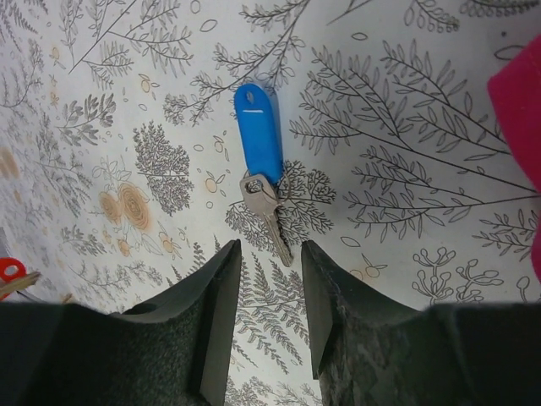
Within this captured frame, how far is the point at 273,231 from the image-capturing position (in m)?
0.175

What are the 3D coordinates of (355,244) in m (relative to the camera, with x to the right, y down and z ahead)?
(0.037, 0.017, 0.150)

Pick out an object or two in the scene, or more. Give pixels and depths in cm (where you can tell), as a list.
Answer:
- metal blade (270, 218): 17.1 cm
- red tag (8, 271)

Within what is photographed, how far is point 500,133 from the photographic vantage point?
0.103 metres

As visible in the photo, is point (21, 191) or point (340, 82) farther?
point (21, 191)

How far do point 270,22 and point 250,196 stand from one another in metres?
0.082

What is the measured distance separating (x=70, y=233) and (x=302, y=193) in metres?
0.317

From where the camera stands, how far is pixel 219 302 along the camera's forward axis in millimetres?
90

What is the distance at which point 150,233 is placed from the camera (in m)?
0.258

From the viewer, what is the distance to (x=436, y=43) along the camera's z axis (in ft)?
0.343

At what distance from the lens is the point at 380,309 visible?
0.075 meters

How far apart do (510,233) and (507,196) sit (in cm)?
1.3

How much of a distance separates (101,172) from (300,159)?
19.4 cm

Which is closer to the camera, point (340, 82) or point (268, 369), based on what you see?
point (340, 82)

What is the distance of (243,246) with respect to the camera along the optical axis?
7.75 inches

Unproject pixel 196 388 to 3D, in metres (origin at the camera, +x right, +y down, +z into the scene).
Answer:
(-0.016, 0.039, 0.070)

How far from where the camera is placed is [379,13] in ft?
0.364

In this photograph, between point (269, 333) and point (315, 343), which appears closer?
point (315, 343)
